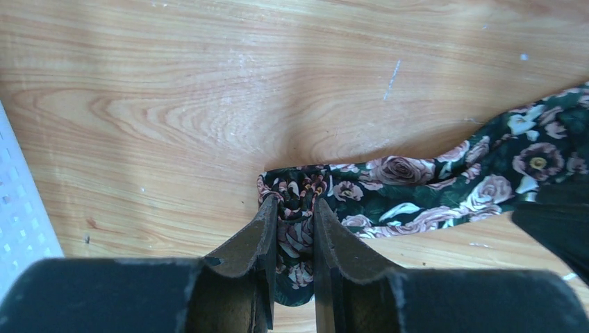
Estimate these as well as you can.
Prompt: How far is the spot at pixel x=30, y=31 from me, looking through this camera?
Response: 16 cm or so.

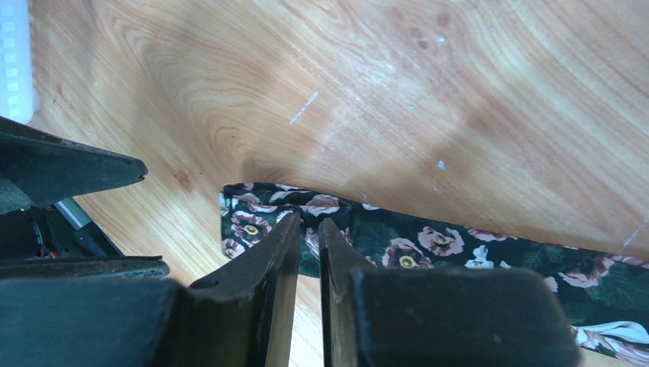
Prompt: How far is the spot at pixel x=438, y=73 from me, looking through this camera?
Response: 13 cm or so.

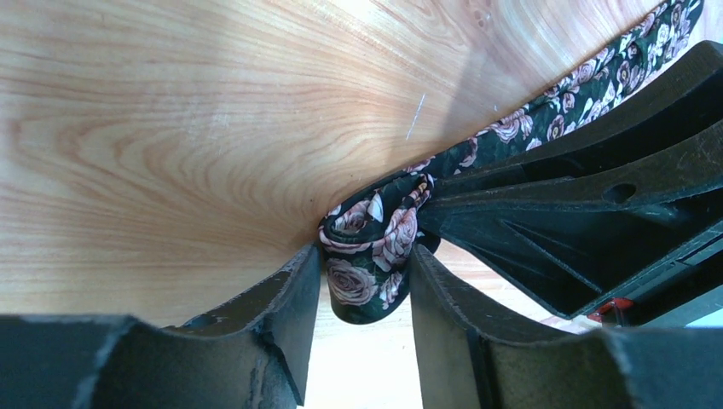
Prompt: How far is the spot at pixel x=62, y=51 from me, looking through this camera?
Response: 9 cm or so.

